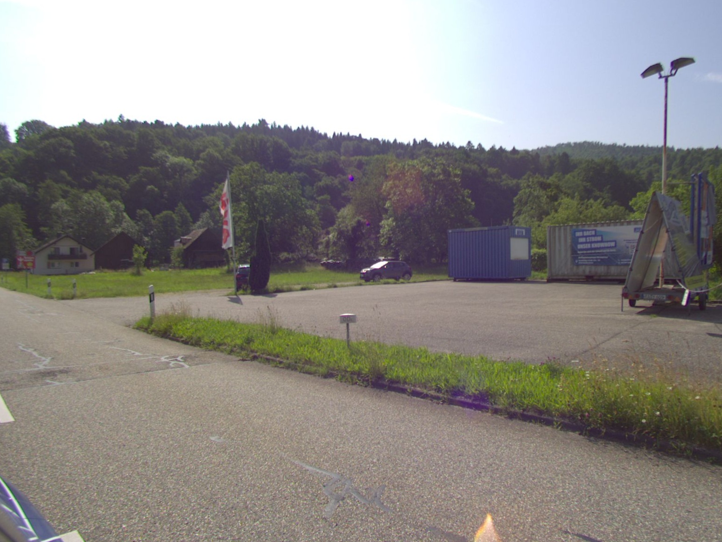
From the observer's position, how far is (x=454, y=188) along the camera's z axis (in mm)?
49771

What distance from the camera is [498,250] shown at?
24.7m

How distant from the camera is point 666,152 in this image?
1343cm

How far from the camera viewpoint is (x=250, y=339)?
9.21 meters

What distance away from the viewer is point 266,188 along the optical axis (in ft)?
225

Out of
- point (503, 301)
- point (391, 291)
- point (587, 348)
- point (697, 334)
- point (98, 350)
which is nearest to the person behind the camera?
point (587, 348)

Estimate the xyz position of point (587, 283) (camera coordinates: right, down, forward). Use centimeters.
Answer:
(1067, 56, 2143)

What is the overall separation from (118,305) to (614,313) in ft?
67.3

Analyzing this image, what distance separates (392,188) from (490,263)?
29.9m

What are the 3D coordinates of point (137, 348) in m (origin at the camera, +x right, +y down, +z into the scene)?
(-4.91, 1.65, 10.54)

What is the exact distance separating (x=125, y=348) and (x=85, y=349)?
74 cm

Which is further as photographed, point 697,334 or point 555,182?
point 555,182

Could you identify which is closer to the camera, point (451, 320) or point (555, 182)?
point (451, 320)

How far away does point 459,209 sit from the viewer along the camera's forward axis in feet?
160

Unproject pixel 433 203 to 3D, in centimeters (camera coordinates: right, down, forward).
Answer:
(802, -713, 5053)

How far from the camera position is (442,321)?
36.4 feet

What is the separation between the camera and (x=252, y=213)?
240ft

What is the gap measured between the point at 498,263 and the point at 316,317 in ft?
47.6

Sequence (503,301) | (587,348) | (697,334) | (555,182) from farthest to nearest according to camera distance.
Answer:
(555,182) → (503,301) → (697,334) → (587,348)

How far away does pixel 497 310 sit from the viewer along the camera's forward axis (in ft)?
42.5

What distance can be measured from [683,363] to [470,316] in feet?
18.8

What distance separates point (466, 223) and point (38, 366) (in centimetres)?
4448

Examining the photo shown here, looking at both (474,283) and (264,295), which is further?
(474,283)
